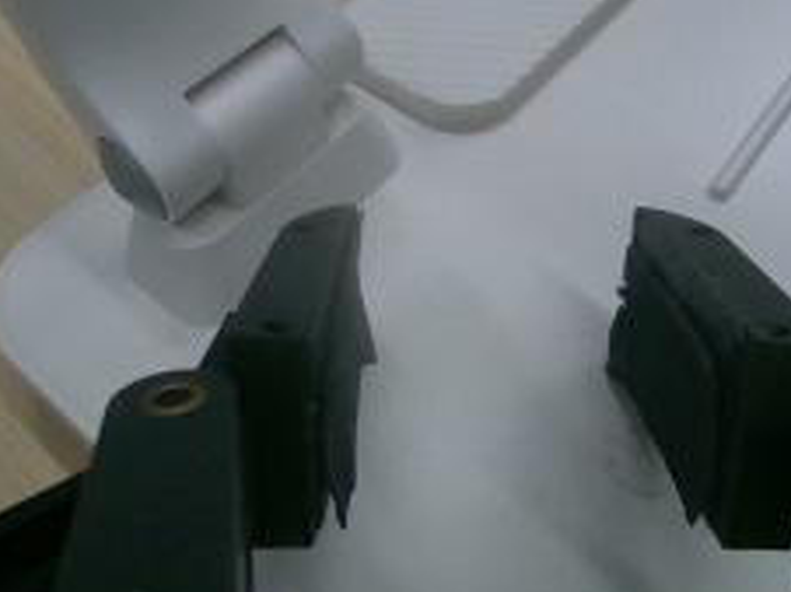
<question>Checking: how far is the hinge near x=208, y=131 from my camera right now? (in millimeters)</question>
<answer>100 mm</answer>
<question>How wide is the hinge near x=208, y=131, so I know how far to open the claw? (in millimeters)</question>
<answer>18 mm</answer>
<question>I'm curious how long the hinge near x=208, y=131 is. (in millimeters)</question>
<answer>33 mm</answer>
